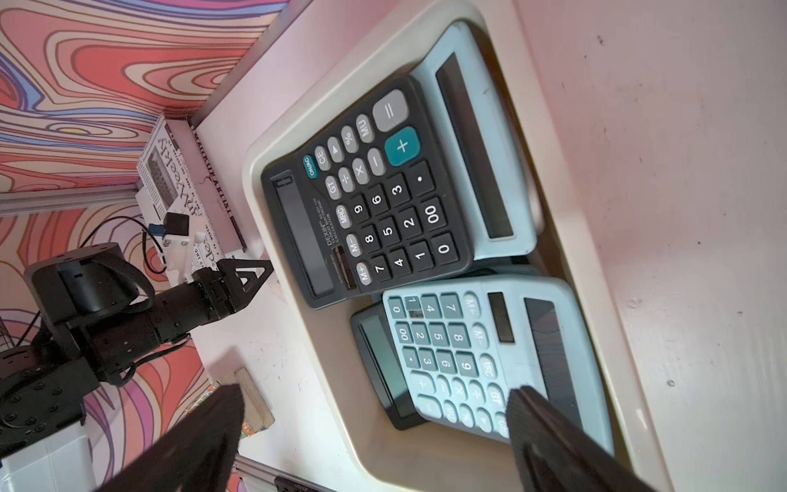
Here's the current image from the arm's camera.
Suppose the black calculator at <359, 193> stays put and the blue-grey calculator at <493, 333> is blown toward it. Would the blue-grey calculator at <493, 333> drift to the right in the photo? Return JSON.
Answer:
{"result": "no"}
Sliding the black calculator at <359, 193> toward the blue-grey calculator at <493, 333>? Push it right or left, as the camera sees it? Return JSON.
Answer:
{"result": "right"}
